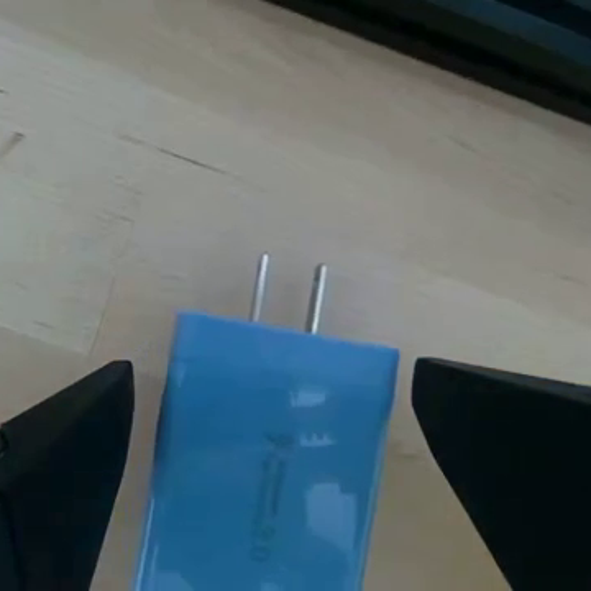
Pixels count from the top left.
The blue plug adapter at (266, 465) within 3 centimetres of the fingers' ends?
yes
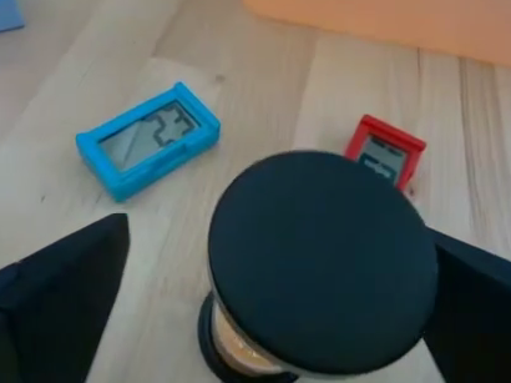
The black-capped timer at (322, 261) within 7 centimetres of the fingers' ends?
yes
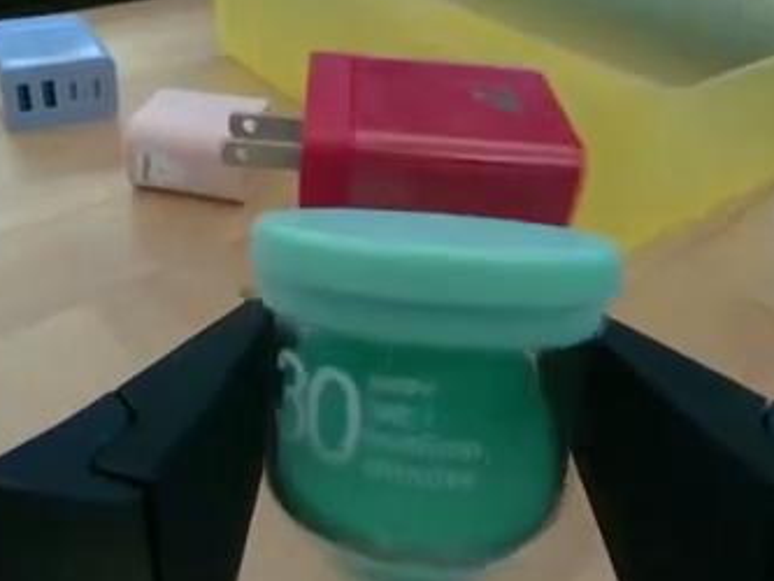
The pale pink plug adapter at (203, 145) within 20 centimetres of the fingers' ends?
yes
